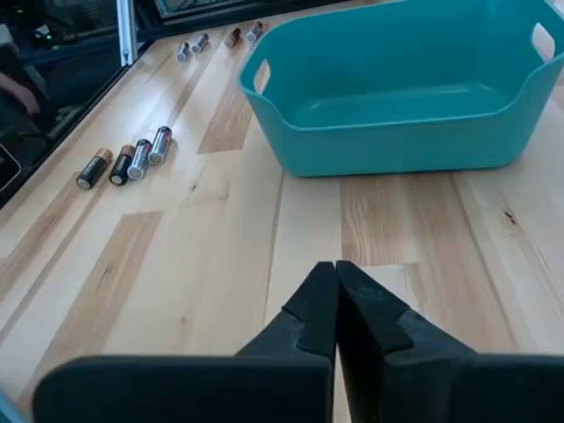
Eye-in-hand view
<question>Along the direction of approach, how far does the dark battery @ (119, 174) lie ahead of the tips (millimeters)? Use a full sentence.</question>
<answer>Measured along the approach axis, the fingertips are short of the dark battery @ (119, 174) by 236 millimeters.</answer>
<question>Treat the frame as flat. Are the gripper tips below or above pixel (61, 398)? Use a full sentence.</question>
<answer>In the frame, the gripper tips are above pixel (61, 398).</answer>
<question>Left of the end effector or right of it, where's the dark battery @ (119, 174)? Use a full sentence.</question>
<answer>To grasp the dark battery @ (119, 174), the jaws have to slide left.</answer>
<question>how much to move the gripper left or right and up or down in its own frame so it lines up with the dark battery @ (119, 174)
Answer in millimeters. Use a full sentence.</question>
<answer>It's 170 millimeters left and 29 millimeters down in the gripper's frame.</answer>
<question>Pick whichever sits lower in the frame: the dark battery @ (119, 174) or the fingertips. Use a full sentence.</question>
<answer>In the frame, the fingertips appear lower than the dark battery @ (119, 174).</answer>
